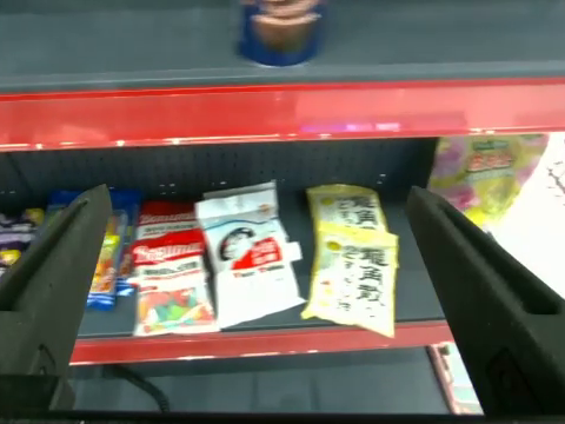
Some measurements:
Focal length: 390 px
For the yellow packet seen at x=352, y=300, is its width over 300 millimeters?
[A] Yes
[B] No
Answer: B
